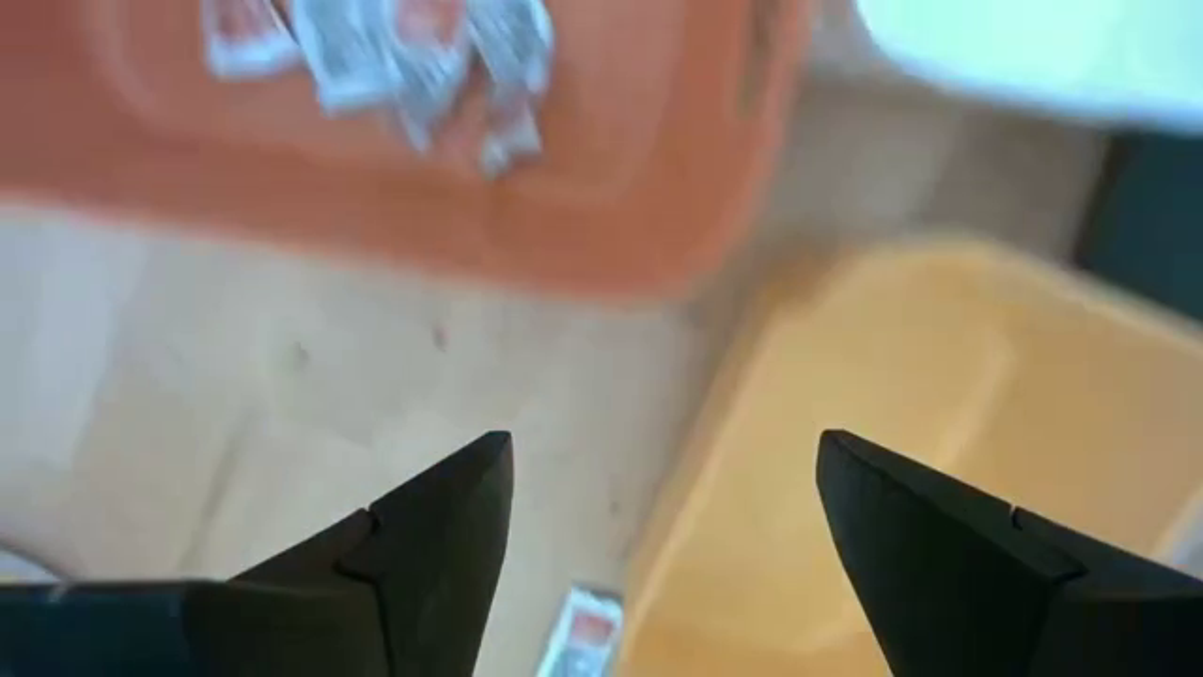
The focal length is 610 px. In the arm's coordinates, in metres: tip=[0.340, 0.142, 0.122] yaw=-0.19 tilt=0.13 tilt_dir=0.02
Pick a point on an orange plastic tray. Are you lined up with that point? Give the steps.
Orange plastic tray: at (164, 147)
Going straight down, the gripper lands at: (593, 294)
Offset right in the image ≈ -0.125 m
Offset up in the image ≈ 0.052 m
Image right, in the arm's axes = (cos(yaw), sin(yaw)) = (cos(-0.19), sin(-0.19)) = (0.982, -0.189)
Image up, in the arm's axes = (-sin(yaw), cos(yaw)) = (0.189, 0.982)
Move = offset right × image right + offset up × image up = -0.125 × (0.982, -0.189) + 0.052 × (0.189, 0.982) = (-0.113, 0.075) m
Goal = tip + move = (0.340, 0.142) + (-0.113, 0.075) = (0.227, 0.217) m
Distance to move = √((-0.113)² + 0.075²) = 0.136 m
Lined up (within 0.02 m)? 0.136 ≥ 0.02, so no
